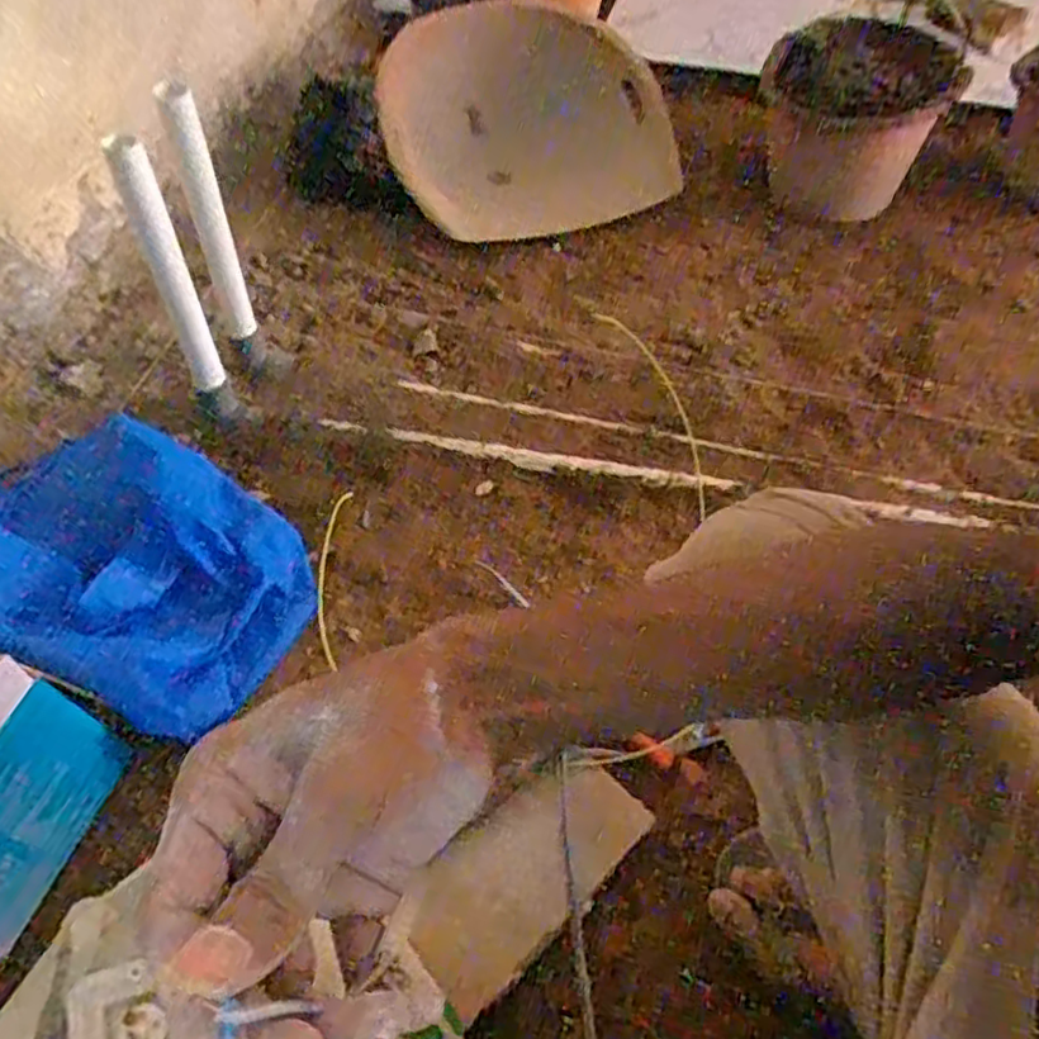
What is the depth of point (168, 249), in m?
0.780
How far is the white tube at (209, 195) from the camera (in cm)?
83.0
